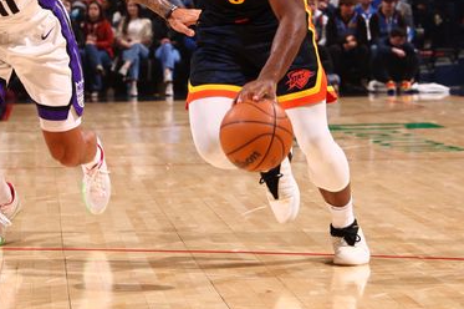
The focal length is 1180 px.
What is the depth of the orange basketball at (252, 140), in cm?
454.7
